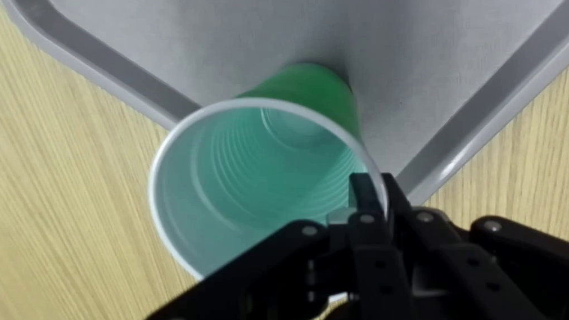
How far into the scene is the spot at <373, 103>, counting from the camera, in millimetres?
Around 251 millimetres.
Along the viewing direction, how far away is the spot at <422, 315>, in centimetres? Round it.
Around 9 centimetres.
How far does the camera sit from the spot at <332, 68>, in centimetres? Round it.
Around 25 centimetres.
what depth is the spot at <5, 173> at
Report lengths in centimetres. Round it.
Around 34 centimetres.
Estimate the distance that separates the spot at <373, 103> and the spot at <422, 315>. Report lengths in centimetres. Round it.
Around 18 centimetres.
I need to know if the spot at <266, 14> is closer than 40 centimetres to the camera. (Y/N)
Y.
